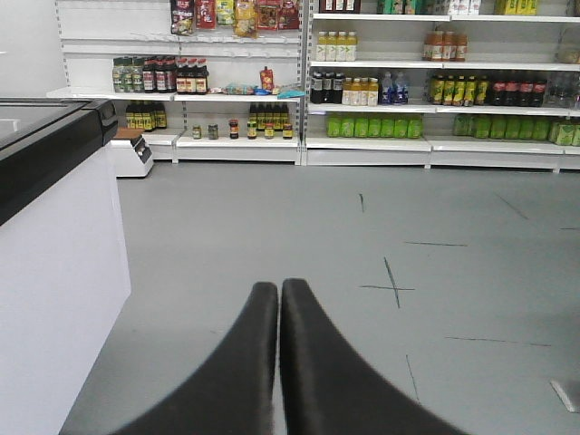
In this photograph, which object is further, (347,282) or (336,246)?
(336,246)

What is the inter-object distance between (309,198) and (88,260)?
1.84m

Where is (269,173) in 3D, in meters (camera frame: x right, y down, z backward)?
(-0.058, -0.177, -3.041)

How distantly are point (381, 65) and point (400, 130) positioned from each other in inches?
19.07

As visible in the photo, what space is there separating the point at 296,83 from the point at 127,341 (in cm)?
226.8

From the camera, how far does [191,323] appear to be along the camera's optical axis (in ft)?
5.23

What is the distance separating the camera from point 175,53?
10.362 ft

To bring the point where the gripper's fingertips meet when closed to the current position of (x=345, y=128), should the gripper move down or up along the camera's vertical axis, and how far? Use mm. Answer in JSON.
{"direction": "up", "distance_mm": 552}

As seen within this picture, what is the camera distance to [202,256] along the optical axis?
79.76 inches

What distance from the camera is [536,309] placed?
67.45 inches

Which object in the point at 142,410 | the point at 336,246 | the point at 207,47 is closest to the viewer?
the point at 142,410

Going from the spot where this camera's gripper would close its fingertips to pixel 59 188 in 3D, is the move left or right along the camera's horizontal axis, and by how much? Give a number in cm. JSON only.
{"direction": "left", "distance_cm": 37.5}

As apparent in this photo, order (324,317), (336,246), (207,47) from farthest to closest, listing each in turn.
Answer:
(207,47), (336,246), (324,317)

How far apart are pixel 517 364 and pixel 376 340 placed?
1.450ft

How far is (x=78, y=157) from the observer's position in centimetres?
77.3

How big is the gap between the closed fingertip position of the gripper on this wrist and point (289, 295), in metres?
0.03

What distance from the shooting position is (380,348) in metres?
1.50

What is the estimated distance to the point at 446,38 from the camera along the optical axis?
3.15 m

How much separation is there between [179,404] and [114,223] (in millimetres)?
1010

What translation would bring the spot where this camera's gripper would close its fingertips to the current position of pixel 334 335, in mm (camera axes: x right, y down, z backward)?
(13, 1, 19)

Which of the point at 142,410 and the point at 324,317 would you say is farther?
the point at 142,410

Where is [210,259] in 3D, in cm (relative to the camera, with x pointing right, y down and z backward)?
(-30.1, 26.9, -200.1)

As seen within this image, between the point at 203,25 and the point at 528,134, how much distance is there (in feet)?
8.29

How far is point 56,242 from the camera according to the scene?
30.80 inches

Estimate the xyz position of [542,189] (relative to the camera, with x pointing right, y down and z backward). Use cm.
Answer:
(169.9, -6.3, -289.8)

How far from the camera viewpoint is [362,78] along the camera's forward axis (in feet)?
10.64
